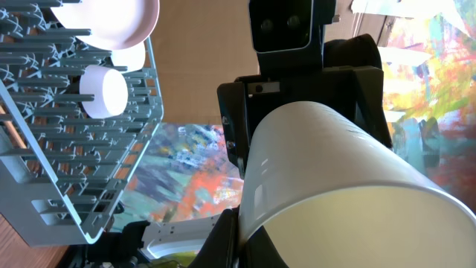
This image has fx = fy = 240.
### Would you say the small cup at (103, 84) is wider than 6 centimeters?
Yes

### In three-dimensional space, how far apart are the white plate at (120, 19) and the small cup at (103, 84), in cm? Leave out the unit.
13.1

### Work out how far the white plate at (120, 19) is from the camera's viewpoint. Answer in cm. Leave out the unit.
47.0

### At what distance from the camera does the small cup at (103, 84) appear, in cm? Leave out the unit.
47.0

